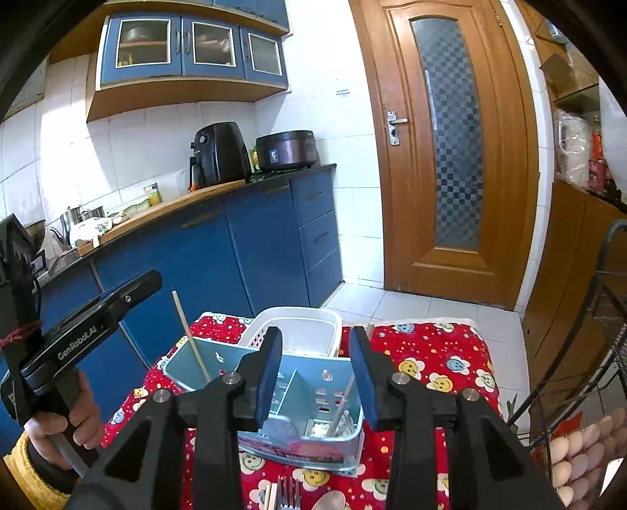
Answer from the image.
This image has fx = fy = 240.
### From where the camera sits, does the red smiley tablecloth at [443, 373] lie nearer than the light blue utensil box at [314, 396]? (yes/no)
No

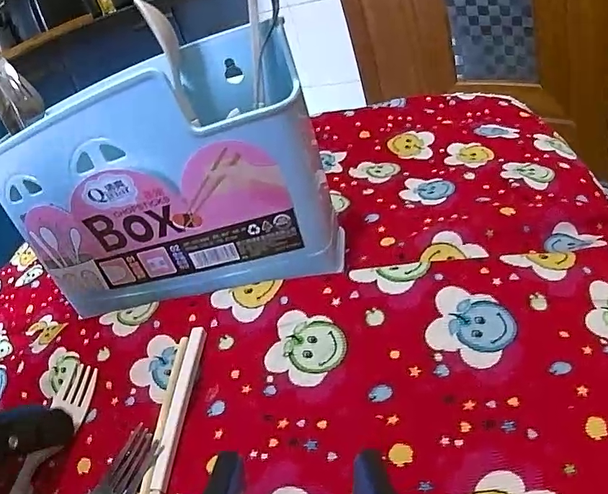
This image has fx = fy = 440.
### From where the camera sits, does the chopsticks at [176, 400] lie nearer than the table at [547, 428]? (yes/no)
No

